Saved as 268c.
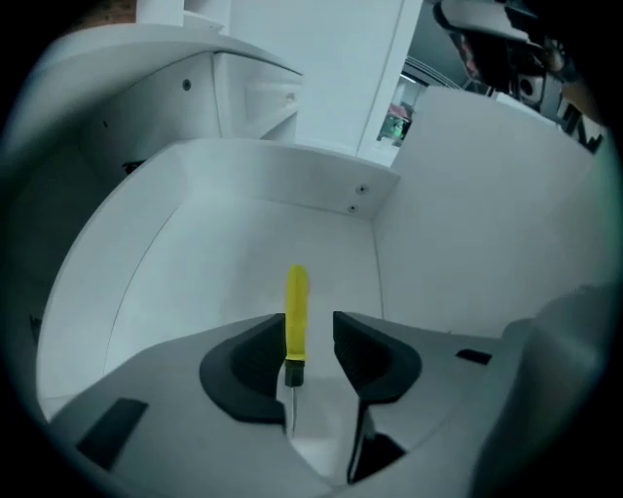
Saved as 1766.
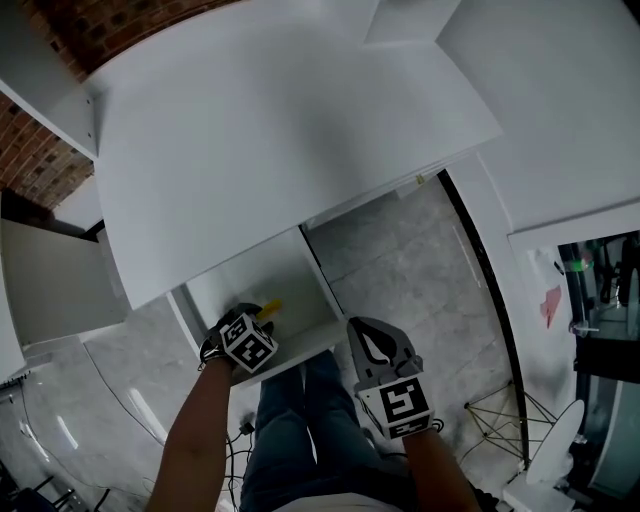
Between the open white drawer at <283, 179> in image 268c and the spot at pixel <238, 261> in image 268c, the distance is 11 cm.
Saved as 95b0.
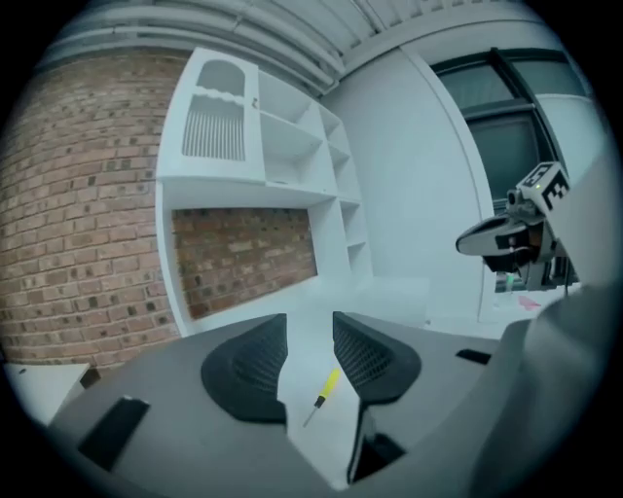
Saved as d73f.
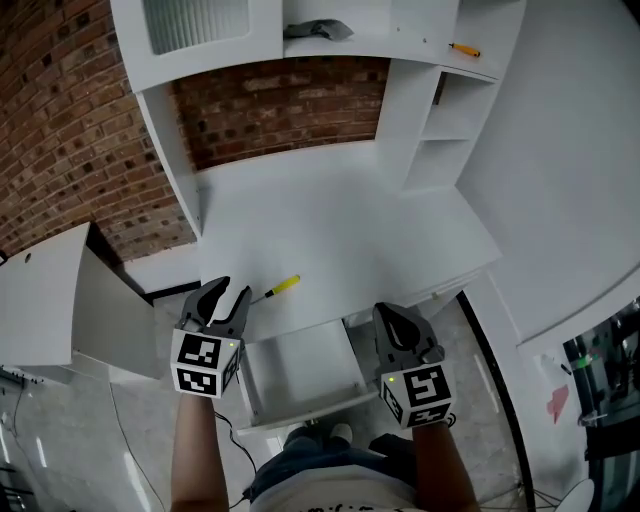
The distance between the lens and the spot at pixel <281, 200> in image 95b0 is 65 cm.
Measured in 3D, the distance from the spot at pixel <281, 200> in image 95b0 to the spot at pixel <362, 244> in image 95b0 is 59 cm.
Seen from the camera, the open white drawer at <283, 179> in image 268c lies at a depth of 16 cm.
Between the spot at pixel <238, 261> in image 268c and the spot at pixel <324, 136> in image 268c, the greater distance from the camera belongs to the spot at pixel <324, 136> in image 268c.
